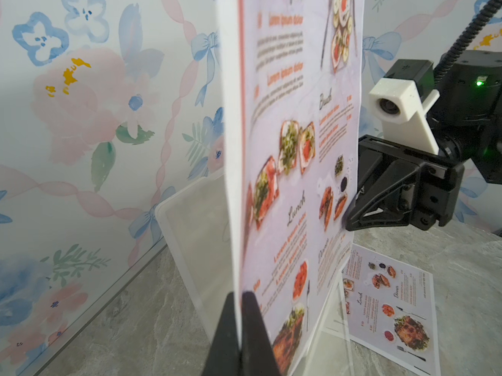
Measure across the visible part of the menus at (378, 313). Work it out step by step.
Real size ≈ 18.1 cm
Edges: (347, 316), (435, 309)
Size in pixels = √((435 − 347)² + (316 − 309)²) = 88 px
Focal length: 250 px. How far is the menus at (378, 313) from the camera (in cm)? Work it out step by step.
Distance = focal length × real size ÷ size in pixels = 250 × 18.1 ÷ 88 = 51.4 cm
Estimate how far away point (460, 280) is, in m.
0.56
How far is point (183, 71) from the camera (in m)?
0.57
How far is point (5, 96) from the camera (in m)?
0.33
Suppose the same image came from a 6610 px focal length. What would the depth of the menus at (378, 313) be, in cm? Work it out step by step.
Distance = focal length × real size ÷ size in pixels = 6610 × 18.1 ÷ 88 = 1359.6 cm
